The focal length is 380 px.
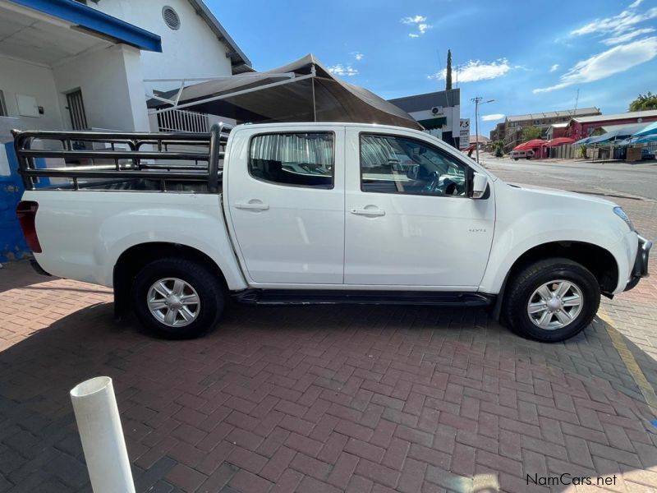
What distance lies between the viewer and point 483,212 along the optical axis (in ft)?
10.6

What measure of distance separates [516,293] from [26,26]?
9.36m

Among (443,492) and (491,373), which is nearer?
(443,492)

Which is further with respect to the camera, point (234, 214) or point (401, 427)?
point (234, 214)

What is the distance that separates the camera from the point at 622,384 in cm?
286

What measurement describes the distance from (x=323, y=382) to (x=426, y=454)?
929 millimetres

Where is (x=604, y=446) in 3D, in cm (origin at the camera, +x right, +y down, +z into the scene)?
(165, 119, 227)

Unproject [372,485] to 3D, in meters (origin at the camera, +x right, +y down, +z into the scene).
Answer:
(0.23, 1.27, 2.02)

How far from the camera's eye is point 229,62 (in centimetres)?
1562

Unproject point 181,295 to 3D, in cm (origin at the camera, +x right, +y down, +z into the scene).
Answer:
(-133, 44, 346)

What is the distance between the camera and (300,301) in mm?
3467

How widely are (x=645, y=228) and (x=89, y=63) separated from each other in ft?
41.7

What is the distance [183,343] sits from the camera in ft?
11.6

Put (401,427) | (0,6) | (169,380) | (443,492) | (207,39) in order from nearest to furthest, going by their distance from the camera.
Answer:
(443,492), (401,427), (169,380), (0,6), (207,39)

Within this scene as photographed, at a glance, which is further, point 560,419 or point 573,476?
point 560,419

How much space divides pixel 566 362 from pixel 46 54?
11607 mm

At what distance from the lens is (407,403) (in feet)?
8.70

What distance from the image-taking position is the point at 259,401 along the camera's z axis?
2.69m

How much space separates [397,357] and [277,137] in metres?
2.19

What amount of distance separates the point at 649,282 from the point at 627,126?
4714cm

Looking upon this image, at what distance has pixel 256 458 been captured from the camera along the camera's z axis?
7.20 ft

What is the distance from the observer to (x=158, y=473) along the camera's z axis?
210 centimetres

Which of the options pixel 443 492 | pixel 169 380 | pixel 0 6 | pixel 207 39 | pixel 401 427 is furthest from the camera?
pixel 207 39
